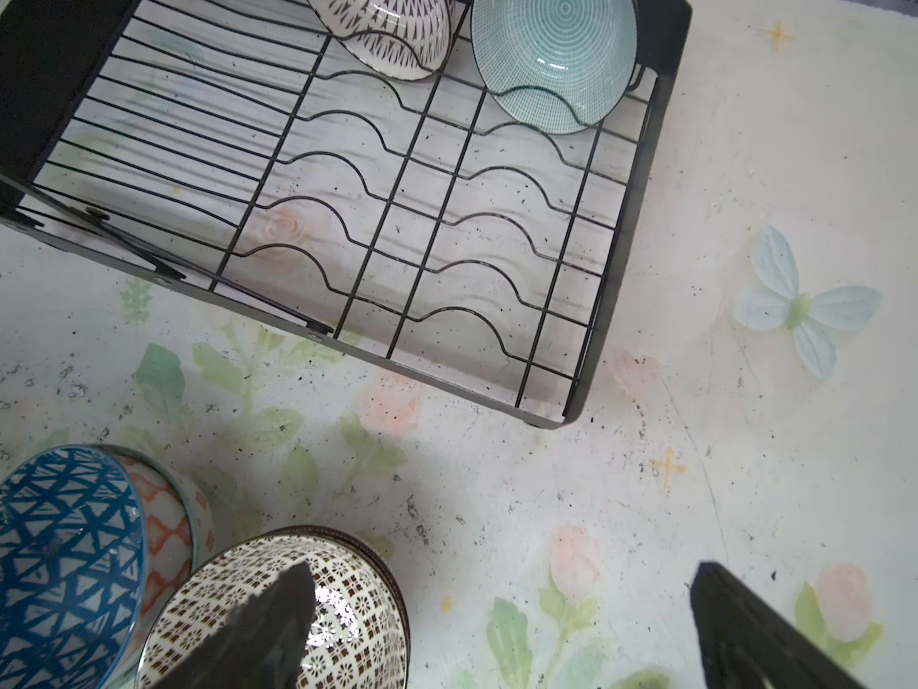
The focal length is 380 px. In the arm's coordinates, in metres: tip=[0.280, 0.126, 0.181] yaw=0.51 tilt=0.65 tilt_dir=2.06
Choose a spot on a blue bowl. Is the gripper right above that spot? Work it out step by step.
Blue bowl: pixel (49, 567)
Going straight down, the gripper lands at: (497, 494)
Gap right in the picture: about -0.201 m
Gap up in the picture: about -0.017 m
Picture right, in the arm's axes = (cos(yaw), sin(yaw)) = (cos(0.51), sin(0.51)) = (0.873, 0.488)
Picture up, in the arm's axes = (-sin(yaw), cos(yaw)) = (-0.488, 0.873)
Move = gap right * picture right + gap up * picture up = -0.201 * (0.873, 0.488) + (-0.017) * (-0.488, 0.873) = (-0.167, -0.113) m
Target = tip + move = (0.280, 0.126) + (-0.167, -0.113) = (0.113, 0.013) m
Distance to move = sqrt((-0.167)^2 + (-0.113)^2) = 0.202 m
Lined up (within 0.02 m)? 0.202 >= 0.02, so no
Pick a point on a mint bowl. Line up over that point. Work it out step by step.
Mint bowl: pixel (555, 59)
Going straight down, the gripper lands at: (497, 494)
Gap right in the picture: about 0.043 m
Gap up in the picture: about 0.285 m
Picture right, in the arm's axes = (cos(yaw), sin(yaw)) = (cos(0.51), sin(0.51)) = (0.873, 0.488)
Picture up, in the arm's axes = (-sin(yaw), cos(yaw)) = (-0.488, 0.873)
Move = gap right * picture right + gap up * picture up = 0.043 * (0.873, 0.488) + 0.285 * (-0.488, 0.873) = (-0.102, 0.270) m
Target = tip + move = (0.280, 0.126) + (-0.102, 0.270) = (0.178, 0.396) m
Distance to move = sqrt((-0.102)^2 + 0.270^2) = 0.289 m
Lined up to begin with (within 0.02 m)? 0.289 >= 0.02, so no
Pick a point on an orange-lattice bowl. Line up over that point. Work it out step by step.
Orange-lattice bowl: pixel (167, 537)
Going straight down, the gripper lands at: (497, 494)
Gap right in the picture: about -0.165 m
Gap up in the picture: about -0.010 m
Picture right, in the arm's axes = (cos(yaw), sin(yaw)) = (cos(0.51), sin(0.51)) = (0.873, 0.488)
Picture up, in the arm's axes = (-sin(yaw), cos(yaw)) = (-0.488, 0.873)
Move = gap right * picture right + gap up * picture up = -0.165 * (0.873, 0.488) + (-0.010) * (-0.488, 0.873) = (-0.139, -0.089) m
Target = tip + move = (0.280, 0.126) + (-0.139, -0.089) = (0.141, 0.037) m
Distance to move = sqrt((-0.139)^2 + (-0.089)^2) = 0.165 m
Lined up to begin with (within 0.02 m)? 0.165 >= 0.02, so no
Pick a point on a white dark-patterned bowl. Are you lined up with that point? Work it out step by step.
White dark-patterned bowl: pixel (382, 36)
Going straight down, the gripper lands at: (497, 494)
Gap right in the picture: about -0.087 m
Gap up in the picture: about 0.320 m
Picture right, in the arm's axes = (cos(yaw), sin(yaw)) = (cos(0.51), sin(0.51)) = (0.873, 0.488)
Picture up, in the arm's axes = (-sin(yaw), cos(yaw)) = (-0.488, 0.873)
Move = gap right * picture right + gap up * picture up = -0.087 * (0.873, 0.488) + 0.320 * (-0.488, 0.873) = (-0.232, 0.237) m
Target = tip + move = (0.280, 0.126) + (-0.232, 0.237) = (0.048, 0.363) m
Distance to move = sqrt((-0.232)^2 + 0.237^2) = 0.332 m
Lined up (within 0.02 m)? 0.332 >= 0.02, so no
